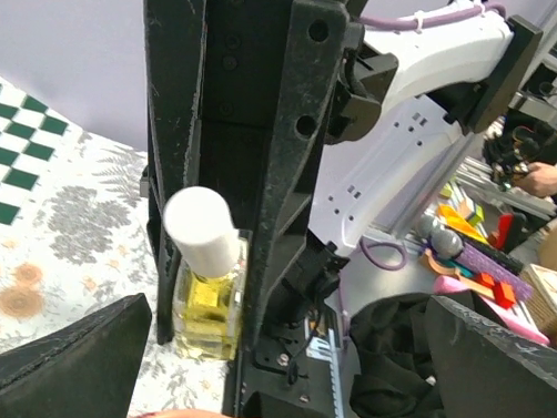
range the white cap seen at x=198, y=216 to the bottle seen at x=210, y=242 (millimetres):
7
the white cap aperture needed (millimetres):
15
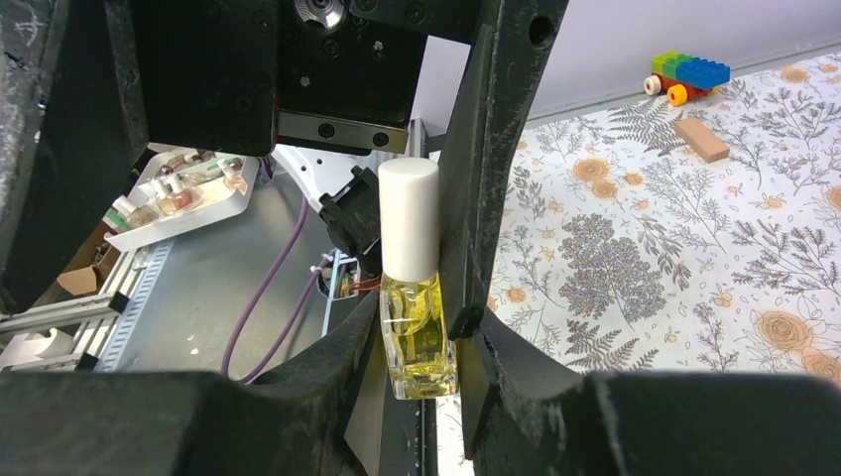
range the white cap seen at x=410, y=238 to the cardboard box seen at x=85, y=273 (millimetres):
2220
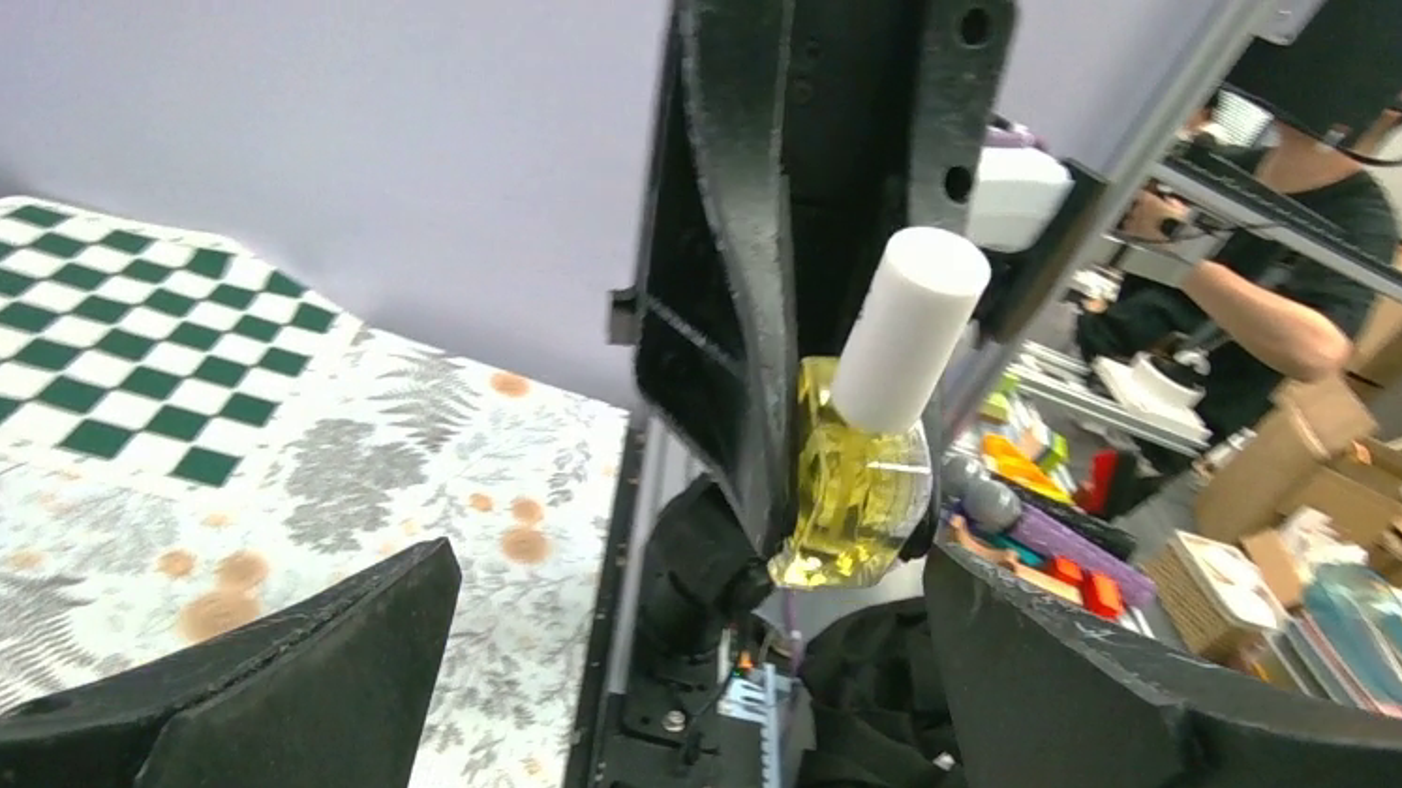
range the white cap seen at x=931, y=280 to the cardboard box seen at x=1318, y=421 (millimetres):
3318
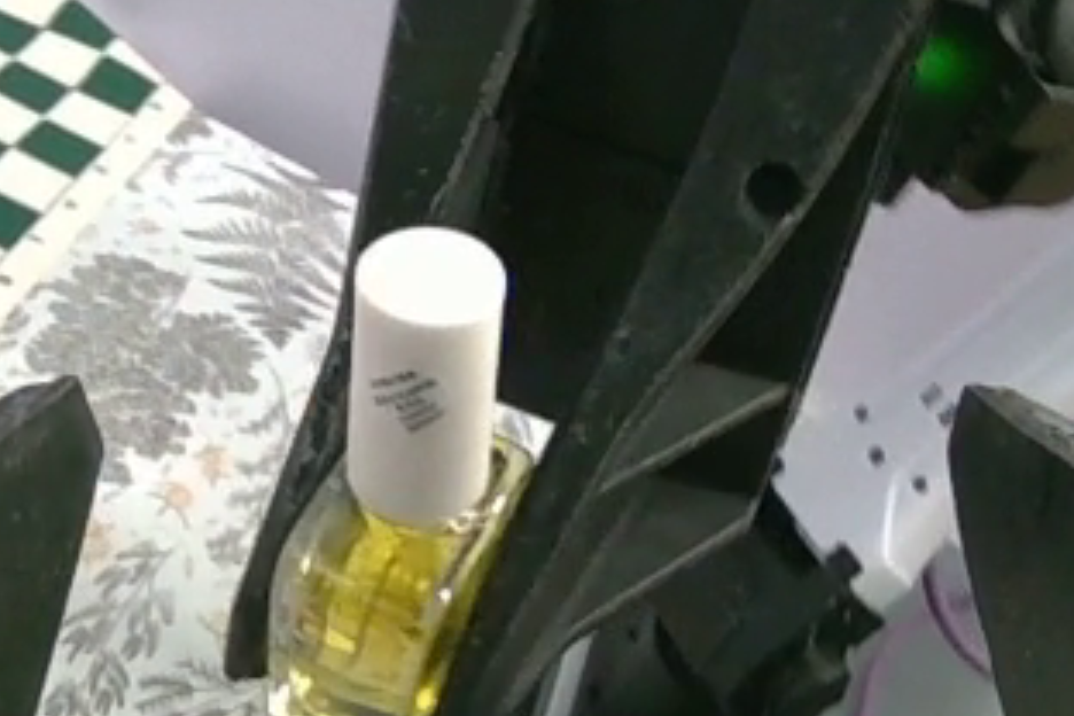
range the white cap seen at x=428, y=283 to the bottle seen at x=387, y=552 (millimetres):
36
